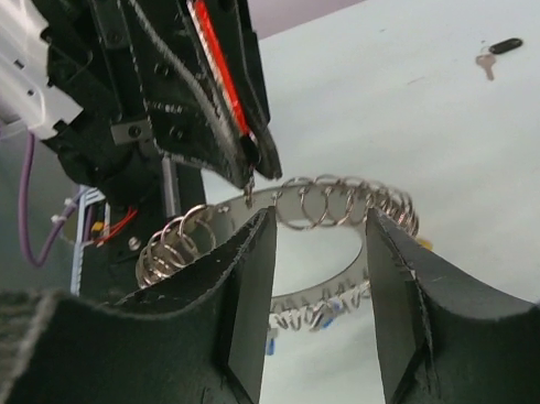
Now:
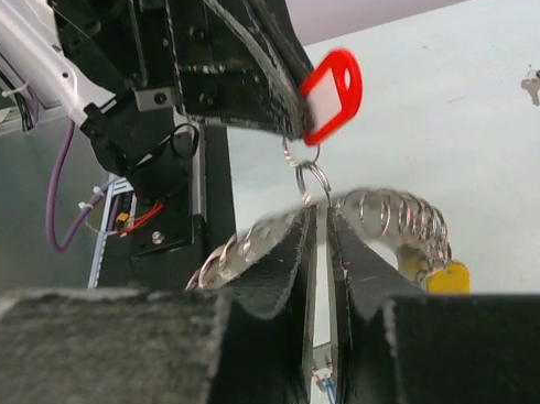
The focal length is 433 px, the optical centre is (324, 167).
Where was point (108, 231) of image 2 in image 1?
[84, 242]
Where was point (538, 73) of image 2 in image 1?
[491, 48]
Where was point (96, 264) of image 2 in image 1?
[76, 275]
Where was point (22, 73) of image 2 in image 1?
out of view
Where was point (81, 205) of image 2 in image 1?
[54, 218]
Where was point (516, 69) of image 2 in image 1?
[470, 46]
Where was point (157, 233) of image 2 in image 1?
[133, 240]
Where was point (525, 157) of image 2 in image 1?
[482, 132]
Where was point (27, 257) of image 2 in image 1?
[4, 275]
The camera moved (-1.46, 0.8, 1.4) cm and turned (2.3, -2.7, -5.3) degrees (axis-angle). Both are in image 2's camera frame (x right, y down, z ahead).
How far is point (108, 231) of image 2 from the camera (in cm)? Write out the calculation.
Same point in image 1: (84, 242)
Lens distortion: small
With the camera's turn undone = (84, 242) rotated by (-2.3, 2.7, 5.3) degrees = (102, 237)
Disparity in x = 102 - 108 = -6 px, too small to triangulate
Estimated depth ~ 51.8 cm
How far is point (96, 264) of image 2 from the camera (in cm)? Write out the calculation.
Same point in image 1: (76, 275)
Lens distortion: small
With the camera's turn undone = (76, 275) rotated by (-2.3, 2.7, 5.3) degrees = (91, 268)
Disparity in x = 91 - 96 = -5 px, too small to triangulate
Estimated depth ~ 48.8 cm
